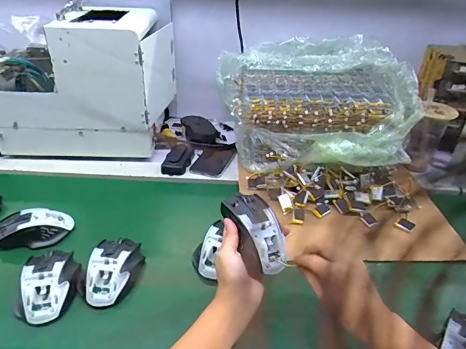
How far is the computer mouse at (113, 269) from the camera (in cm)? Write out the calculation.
Edge pixels: (105, 239), (105, 308)
Real size ≈ 9.8 cm
Size in the image = 308 - 239 = 69 px
Focal length ≈ 370 px
Distance = focal length × real size / size in the image = 370 × 9.8 / 69 = 52.6 cm
